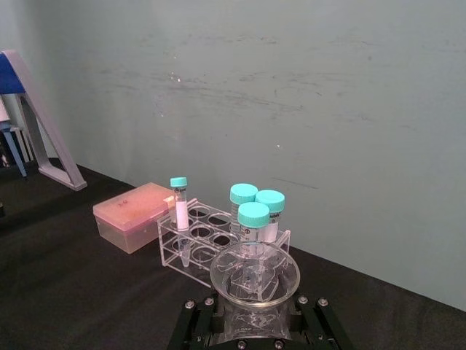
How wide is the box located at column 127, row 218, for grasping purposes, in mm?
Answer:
118 millimeters.
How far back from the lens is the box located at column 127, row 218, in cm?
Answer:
42.0 centimeters.
